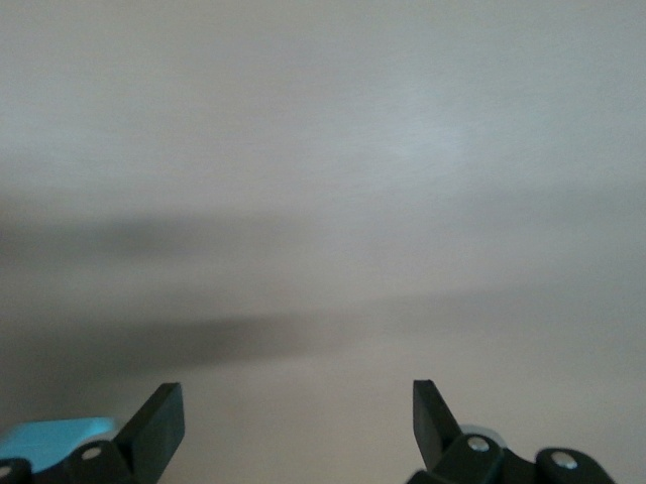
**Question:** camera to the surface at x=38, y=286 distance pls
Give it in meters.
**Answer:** 0.279m

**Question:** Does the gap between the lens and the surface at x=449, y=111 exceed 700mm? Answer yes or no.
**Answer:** no

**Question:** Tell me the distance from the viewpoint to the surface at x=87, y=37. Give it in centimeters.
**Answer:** 25.9cm

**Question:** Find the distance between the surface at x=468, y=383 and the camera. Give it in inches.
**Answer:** 12.7in

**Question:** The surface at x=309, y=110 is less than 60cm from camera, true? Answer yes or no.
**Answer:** yes

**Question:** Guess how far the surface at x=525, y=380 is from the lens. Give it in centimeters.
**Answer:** 32.8cm

